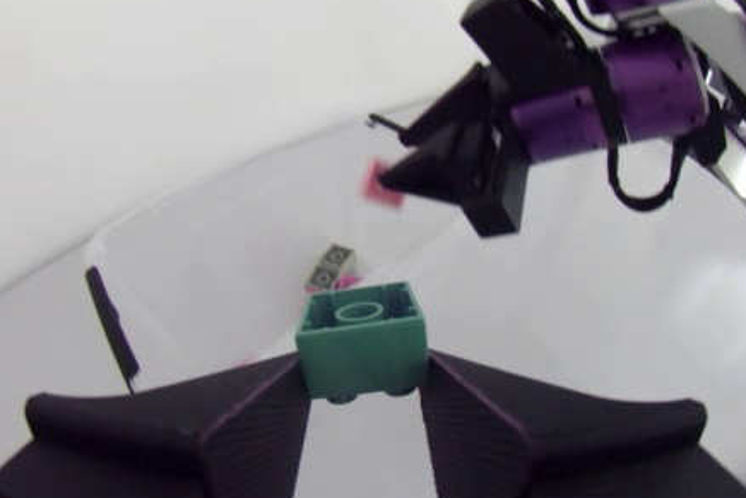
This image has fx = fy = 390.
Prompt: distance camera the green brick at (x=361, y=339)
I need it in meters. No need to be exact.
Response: approx. 0.09 meters

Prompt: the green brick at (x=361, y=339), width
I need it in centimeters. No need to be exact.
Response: approx. 3 centimeters

